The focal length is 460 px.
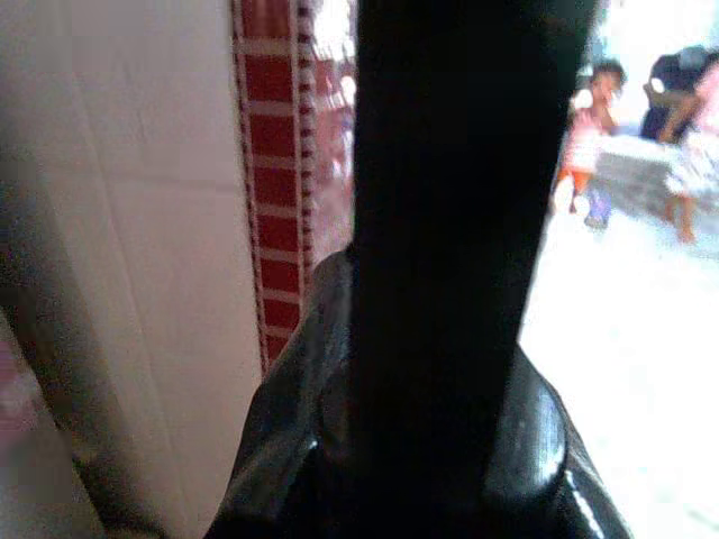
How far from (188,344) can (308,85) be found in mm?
388

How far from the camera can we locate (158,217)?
0.520m

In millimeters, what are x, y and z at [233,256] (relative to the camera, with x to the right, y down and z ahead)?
(-147, -12, 514)

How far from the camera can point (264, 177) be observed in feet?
1.476

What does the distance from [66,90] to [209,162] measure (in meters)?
0.170

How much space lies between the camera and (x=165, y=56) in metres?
0.419

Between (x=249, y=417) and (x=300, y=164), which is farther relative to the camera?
(x=300, y=164)

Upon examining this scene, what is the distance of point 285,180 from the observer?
0.445 m

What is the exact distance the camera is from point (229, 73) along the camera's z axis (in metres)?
0.408

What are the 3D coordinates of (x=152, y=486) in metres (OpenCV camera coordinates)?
(-0.382, 0.397, 0.823)

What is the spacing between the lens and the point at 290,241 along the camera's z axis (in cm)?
47.9

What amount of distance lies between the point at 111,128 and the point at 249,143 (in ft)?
0.538

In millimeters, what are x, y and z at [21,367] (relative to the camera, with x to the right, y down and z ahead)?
(-391, 115, 522)

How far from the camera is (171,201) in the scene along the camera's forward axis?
503 millimetres

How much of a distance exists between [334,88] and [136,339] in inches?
17.62

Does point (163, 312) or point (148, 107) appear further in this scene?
point (163, 312)

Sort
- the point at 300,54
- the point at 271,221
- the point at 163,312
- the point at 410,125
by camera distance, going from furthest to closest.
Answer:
the point at 163,312, the point at 271,221, the point at 300,54, the point at 410,125

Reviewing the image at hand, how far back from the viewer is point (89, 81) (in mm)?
458

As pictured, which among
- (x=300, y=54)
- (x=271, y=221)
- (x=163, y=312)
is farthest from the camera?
(x=163, y=312)

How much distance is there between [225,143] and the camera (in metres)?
0.445

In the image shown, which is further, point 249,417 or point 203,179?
point 203,179

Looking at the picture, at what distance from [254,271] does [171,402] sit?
322 millimetres

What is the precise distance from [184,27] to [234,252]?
0.223m
